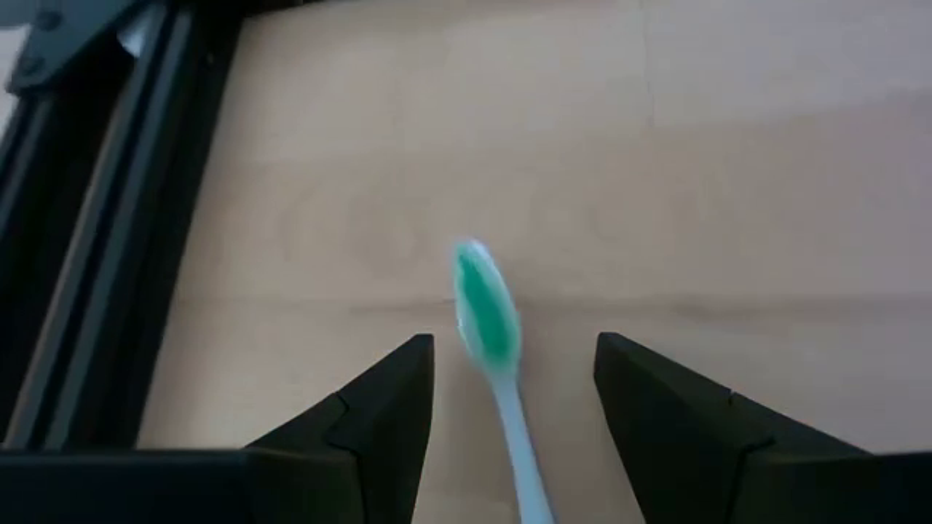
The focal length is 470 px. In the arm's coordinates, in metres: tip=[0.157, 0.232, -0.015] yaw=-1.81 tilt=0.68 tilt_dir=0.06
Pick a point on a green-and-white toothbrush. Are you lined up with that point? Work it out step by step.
Green-and-white toothbrush: at (495, 366)
Spot straight below the gripper: (513, 348)
Error right in the image ≈ -0.004 m
Error up in the image ≈ -0.005 m
Image right, in the arm's axes = (cos(yaw), sin(yaw)) = (cos(-1.81), sin(-1.81)) = (-0.237, -0.972)
Image up, in the arm's axes = (-sin(yaw), cos(yaw)) = (0.972, -0.237)
Move = error right · image right + error up · image up = -0.004 · (-0.237, -0.972) + (-0.005) · (0.972, -0.237) = (-0.004, 0.005) m
New position = tip + move = (0.157, 0.232) + (-0.004, 0.005) = (0.153, 0.237) m
Distance to move = √((-0.004)² + 0.005²) = 0.006 m
Lined up (within 0.02 m)? 0.006 < 0.02, so yes
